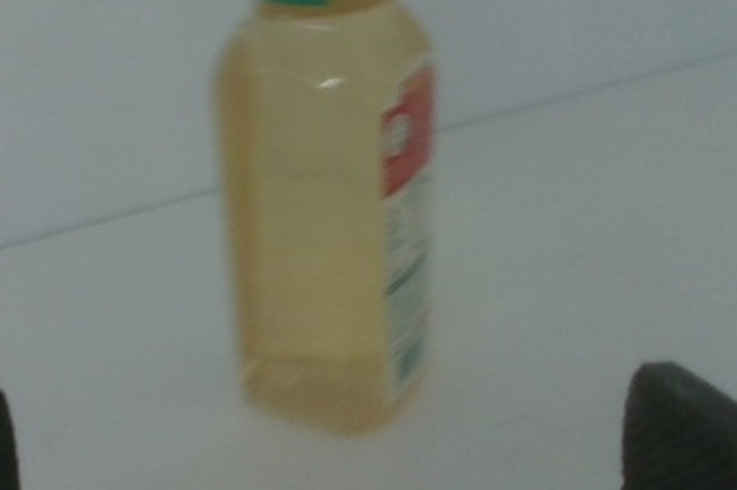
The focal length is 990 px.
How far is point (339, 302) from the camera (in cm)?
30.9
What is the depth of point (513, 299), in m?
0.414
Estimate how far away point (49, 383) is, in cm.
37.3
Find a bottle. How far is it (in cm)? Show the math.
Location: (328, 194)
Opposite edges: (218, 115), (434, 115)
Size in pixels = 434 − 218 = 216 px
Physical size ≈ 6.6 cm
Depth = focal length × physical size / size in pixels = 990 × 6.6 / 216 = 30.2 cm
